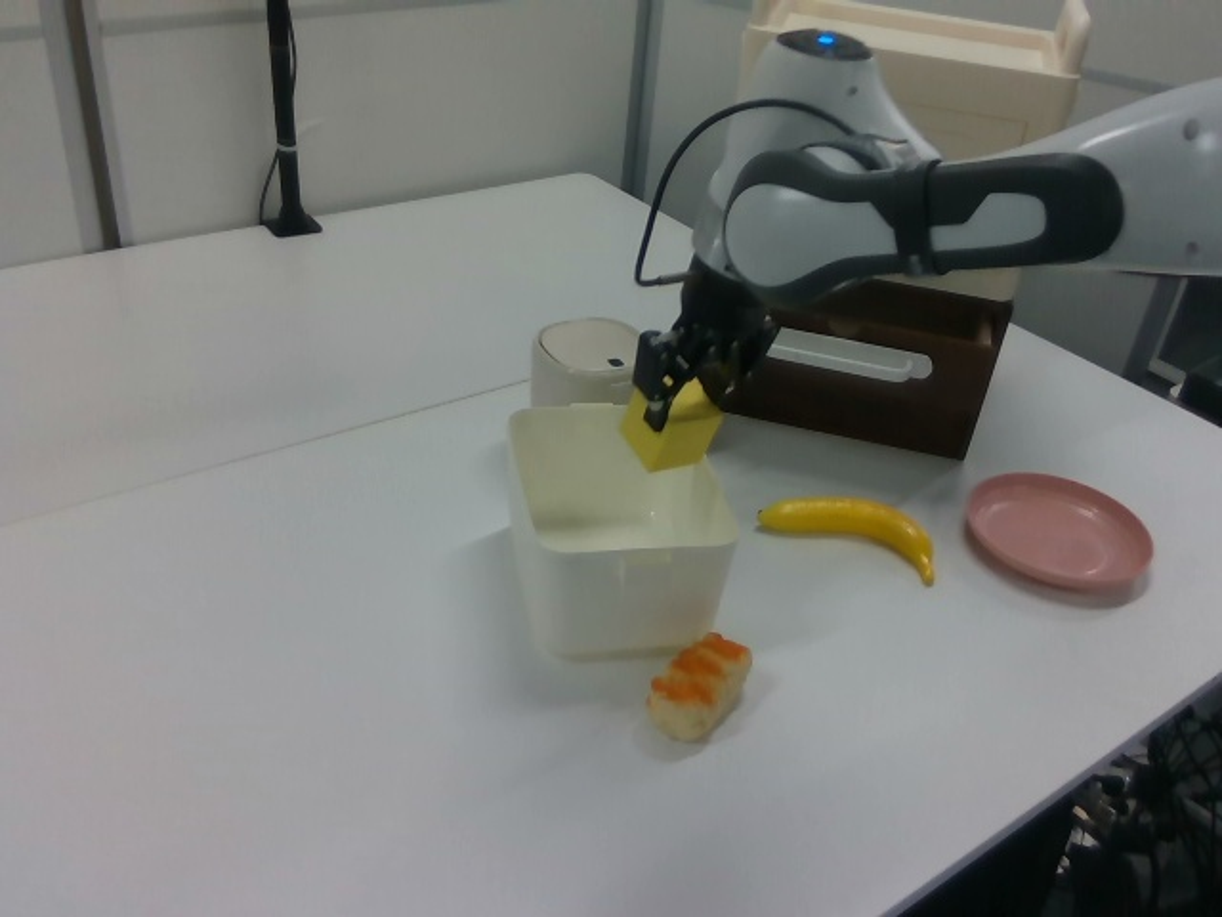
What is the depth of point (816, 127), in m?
0.813
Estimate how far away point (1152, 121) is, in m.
0.627
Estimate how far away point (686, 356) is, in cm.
97.4
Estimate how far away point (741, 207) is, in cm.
75.3
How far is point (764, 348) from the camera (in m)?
1.026
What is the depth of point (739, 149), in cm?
84.7
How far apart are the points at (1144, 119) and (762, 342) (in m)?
0.426
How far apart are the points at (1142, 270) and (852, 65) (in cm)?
25.0
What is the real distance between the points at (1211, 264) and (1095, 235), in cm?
6.7
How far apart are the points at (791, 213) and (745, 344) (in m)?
0.317
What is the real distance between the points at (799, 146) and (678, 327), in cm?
19.5
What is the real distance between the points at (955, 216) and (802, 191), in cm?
10.0
